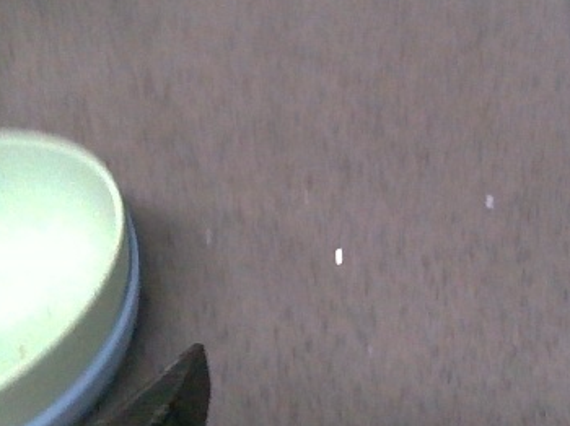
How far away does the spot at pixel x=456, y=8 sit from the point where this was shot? 48.3 centimetres.
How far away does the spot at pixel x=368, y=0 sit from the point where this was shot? 49.1 centimetres.
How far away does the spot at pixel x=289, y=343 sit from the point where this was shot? 31.8 centimetres.
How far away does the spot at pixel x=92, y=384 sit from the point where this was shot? 24.6 centimetres.
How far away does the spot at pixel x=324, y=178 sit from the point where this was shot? 39.1 centimetres.
